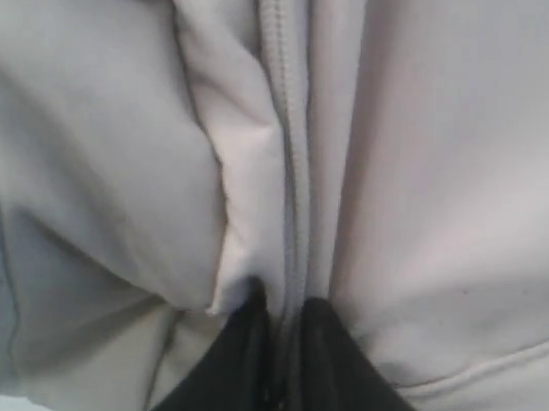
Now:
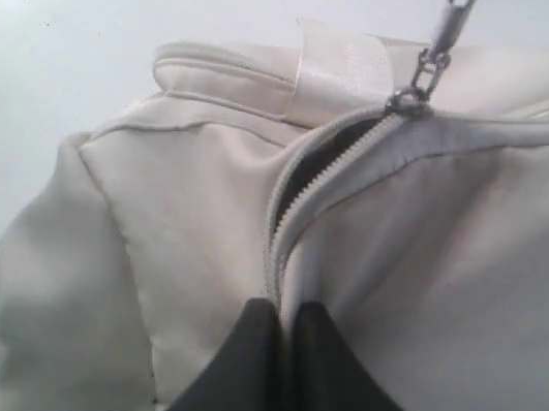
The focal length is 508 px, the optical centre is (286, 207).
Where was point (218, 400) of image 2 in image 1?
on the gripper
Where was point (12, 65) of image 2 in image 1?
out of view
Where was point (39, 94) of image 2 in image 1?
out of view
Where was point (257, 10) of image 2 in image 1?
out of view
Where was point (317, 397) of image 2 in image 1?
on the gripper
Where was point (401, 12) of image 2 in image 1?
out of view
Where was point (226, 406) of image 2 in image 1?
on the gripper
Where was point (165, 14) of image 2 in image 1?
out of view
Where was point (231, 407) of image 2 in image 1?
on the gripper
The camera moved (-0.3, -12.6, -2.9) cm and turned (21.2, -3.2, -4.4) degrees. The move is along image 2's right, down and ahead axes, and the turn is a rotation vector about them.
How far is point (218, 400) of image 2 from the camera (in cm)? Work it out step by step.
In image 1: it moves with the camera, so can't triangulate
Estimated depth ~ 7.6 cm
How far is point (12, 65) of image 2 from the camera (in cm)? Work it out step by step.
In image 1: out of view, so can't triangulate
Estimated depth ~ 34.1 cm
